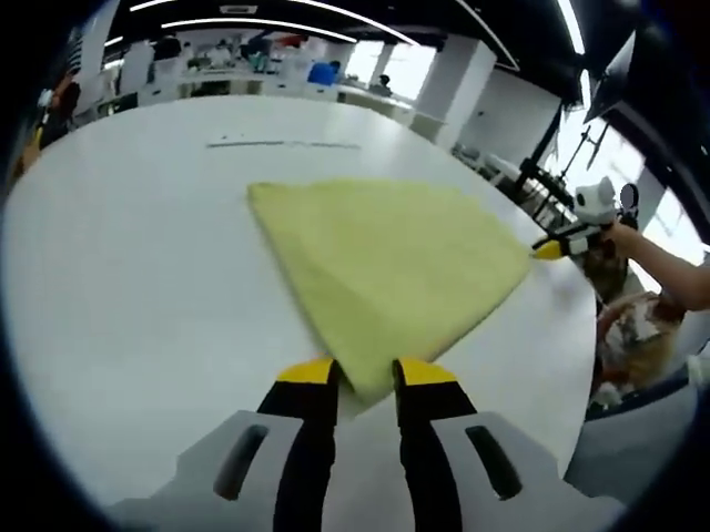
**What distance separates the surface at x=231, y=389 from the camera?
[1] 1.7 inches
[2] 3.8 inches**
2

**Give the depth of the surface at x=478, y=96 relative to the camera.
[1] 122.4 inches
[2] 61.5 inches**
1

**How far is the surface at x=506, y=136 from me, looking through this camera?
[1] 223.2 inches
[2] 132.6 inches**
2

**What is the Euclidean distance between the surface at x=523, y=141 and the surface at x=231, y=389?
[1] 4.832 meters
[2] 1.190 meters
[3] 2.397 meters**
1

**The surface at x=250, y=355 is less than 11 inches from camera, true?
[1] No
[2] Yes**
2

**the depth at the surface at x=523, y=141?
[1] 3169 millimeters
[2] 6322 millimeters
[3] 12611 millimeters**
1

